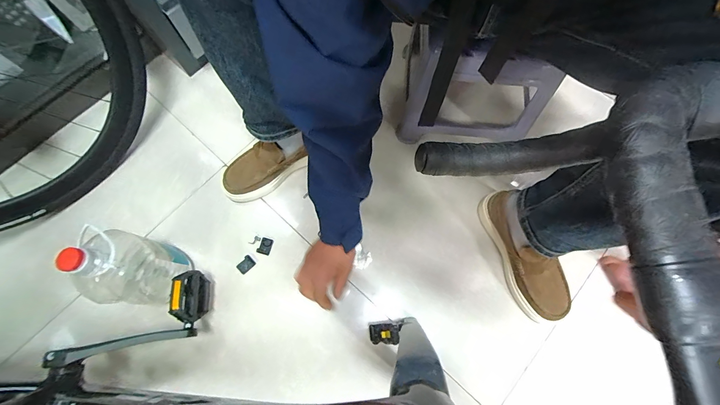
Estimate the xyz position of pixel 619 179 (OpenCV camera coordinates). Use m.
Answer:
(0.120, -0.010, 0.145)

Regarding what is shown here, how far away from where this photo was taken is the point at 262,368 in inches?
23.97

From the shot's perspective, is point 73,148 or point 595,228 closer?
point 595,228

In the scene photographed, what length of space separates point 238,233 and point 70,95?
1.683 ft

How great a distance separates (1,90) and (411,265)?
0.93 meters

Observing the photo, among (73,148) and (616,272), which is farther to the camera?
(73,148)

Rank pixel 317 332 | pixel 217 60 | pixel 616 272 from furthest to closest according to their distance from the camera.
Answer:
pixel 317 332, pixel 217 60, pixel 616 272

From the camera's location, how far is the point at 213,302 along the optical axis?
644mm

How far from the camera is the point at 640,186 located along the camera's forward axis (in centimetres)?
13.9

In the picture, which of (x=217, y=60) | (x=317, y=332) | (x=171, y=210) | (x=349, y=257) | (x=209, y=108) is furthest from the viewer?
(x=209, y=108)

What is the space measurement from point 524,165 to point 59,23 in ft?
2.57

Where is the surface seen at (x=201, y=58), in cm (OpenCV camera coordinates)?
(-41.1, -37.3, 81.4)

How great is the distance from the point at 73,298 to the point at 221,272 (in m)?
0.31

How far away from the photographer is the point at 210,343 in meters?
0.62

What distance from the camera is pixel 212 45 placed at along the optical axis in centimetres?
41.7

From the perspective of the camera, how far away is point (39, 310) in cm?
65.5

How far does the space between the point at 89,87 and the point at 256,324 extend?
69.6 centimetres

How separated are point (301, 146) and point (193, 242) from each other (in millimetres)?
321

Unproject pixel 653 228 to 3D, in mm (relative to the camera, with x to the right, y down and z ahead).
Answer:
(124, 11, 133)

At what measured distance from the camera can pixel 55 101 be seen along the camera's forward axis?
718mm

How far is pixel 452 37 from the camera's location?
0.44m

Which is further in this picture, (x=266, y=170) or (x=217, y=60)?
(x=266, y=170)

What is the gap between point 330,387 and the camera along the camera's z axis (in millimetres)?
594
